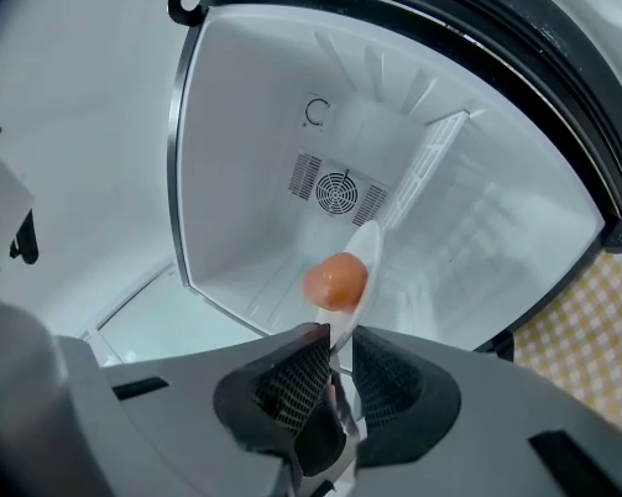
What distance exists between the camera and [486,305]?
173mm

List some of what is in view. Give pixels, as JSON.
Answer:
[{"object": "carrot", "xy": [335, 282]}, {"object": "plate", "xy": [364, 259]}]

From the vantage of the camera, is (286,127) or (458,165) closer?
(458,165)

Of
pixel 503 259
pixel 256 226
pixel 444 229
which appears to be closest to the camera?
pixel 503 259

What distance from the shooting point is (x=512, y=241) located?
0.523ft

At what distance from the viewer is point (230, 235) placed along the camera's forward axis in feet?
1.074

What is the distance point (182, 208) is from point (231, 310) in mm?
176

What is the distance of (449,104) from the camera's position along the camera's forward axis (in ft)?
0.328

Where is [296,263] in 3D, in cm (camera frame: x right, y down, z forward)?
(-3.3, 3.4, 41.3)

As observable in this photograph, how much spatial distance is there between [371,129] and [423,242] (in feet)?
0.768

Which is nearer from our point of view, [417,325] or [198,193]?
[198,193]

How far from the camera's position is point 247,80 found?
0.169 metres

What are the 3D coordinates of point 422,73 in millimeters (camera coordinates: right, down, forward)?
(70, -119, 81)

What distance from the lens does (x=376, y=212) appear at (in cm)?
33.1

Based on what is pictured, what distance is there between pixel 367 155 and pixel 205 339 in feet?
5.111

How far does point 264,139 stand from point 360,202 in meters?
0.198

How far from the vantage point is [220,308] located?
307 mm

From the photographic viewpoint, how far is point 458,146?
20.9 centimetres
